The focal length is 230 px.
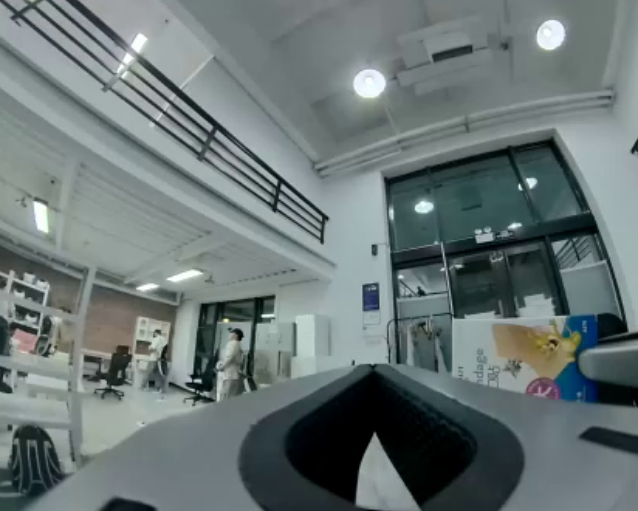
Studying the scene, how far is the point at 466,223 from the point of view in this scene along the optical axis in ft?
10.91

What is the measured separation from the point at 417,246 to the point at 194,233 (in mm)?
3441

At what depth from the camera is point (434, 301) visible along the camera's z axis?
322.7 cm

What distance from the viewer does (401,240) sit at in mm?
3916

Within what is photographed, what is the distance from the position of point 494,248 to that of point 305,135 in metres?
4.04

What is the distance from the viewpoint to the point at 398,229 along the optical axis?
158.58 inches

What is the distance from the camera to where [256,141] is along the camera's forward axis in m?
3.43

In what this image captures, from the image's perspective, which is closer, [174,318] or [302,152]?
[302,152]

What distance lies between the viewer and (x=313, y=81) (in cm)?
376.1

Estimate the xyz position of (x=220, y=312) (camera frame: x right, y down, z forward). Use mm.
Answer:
(-2589, 1456, 6024)

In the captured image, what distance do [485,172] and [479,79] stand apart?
1.88m

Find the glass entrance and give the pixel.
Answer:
(494, 257)

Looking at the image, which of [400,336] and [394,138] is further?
[394,138]

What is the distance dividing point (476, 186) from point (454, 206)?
57.8 centimetres

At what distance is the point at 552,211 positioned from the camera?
2.53 m

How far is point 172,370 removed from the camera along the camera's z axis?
6.13 meters

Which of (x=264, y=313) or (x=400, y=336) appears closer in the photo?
(x=400, y=336)

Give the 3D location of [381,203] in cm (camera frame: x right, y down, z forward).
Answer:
(111.1, -94.8, 404.9)
